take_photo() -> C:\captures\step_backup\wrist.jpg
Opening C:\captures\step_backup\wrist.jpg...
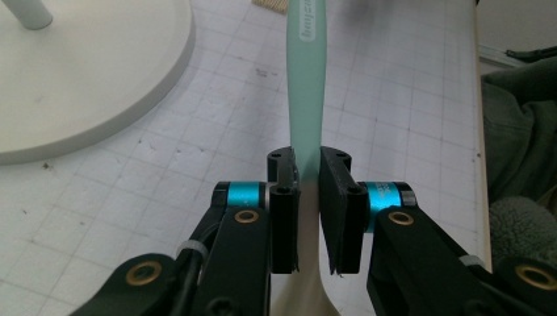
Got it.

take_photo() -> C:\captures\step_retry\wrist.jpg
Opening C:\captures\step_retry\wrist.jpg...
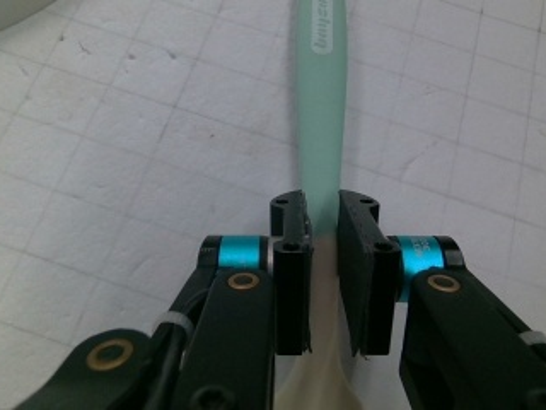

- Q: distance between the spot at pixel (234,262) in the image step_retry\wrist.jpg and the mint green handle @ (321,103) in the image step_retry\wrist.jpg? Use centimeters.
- 5.4 cm
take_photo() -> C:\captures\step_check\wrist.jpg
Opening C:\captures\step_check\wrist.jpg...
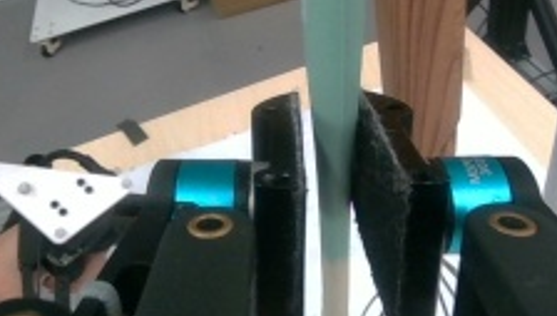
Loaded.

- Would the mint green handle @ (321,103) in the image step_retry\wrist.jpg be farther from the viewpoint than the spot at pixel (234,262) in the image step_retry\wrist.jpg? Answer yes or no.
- Yes
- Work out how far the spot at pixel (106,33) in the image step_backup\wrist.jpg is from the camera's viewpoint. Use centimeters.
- 19.8 cm
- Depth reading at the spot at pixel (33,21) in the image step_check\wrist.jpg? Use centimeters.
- 207.6 cm
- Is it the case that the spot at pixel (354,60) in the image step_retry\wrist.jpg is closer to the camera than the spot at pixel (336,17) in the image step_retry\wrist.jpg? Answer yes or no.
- No
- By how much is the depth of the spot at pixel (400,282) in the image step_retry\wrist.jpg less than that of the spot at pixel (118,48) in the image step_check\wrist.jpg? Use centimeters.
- 188.5 cm
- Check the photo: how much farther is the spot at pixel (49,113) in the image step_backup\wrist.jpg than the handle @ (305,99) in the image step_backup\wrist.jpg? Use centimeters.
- 7.0 cm
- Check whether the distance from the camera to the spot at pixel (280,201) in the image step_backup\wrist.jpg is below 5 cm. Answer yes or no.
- No
